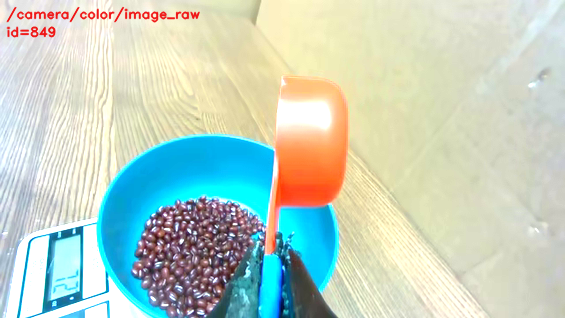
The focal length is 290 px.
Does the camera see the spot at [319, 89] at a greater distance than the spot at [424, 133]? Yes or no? No
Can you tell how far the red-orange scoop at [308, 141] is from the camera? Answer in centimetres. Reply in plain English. The distance from the camera to the red-orange scoop at [308, 141] is 11.3 cm.
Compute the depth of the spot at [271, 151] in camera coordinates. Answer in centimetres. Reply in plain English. The spot at [271, 151] is at a depth of 26.8 cm.
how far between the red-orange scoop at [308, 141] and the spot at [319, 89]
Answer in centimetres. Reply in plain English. The actual distance between the red-orange scoop at [308, 141] and the spot at [319, 89] is close to 2.4 cm.
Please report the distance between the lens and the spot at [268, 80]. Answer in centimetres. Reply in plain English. Measured from the camera, the spot at [268, 80] is 62.1 cm away.
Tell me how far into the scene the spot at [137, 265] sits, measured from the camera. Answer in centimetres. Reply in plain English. The estimated depth of the spot at [137, 265] from the camera is 21.1 cm.
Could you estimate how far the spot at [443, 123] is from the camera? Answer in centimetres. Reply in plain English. Seen from the camera, the spot at [443, 123] lies at a depth of 36.7 cm.
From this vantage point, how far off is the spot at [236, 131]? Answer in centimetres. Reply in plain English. Looking through the camera, the spot at [236, 131] is about 45.0 cm away.
